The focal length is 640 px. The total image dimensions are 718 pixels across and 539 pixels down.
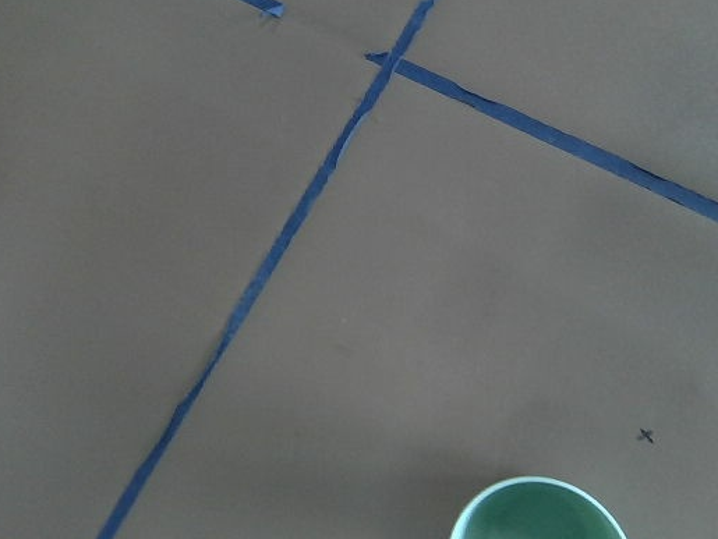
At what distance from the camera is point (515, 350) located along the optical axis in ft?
1.160

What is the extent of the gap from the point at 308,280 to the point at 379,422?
3.77 inches

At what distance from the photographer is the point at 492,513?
13.03 inches

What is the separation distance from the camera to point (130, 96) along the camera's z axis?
0.460 meters

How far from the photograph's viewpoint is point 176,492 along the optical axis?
1.289ft

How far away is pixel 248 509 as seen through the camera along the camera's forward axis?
37.9cm

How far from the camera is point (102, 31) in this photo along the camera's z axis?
0.478 metres

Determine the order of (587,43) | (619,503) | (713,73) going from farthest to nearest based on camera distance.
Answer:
(587,43), (713,73), (619,503)

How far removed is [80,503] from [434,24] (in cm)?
37.5

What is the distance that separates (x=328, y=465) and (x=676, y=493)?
18.6 centimetres

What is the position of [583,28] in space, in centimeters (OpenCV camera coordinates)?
(13.3, -14.3, 37.9)

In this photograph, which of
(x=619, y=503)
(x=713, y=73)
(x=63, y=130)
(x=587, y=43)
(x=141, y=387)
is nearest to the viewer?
(x=619, y=503)

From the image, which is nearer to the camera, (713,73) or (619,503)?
(619,503)

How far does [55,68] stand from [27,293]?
16.7cm

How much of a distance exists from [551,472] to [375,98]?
0.245 metres

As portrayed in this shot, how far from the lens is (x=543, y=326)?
352mm

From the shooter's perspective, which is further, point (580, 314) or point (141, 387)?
point (141, 387)

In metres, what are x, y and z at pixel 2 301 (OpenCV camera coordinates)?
(-0.247, 0.022, 0.456)

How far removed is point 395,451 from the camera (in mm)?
361

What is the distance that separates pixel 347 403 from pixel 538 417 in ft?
0.355

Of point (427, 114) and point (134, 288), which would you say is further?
point (134, 288)

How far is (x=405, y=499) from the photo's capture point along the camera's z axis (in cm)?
35.4

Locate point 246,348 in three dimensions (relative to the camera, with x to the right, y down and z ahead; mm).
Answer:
(-69, 49, 399)
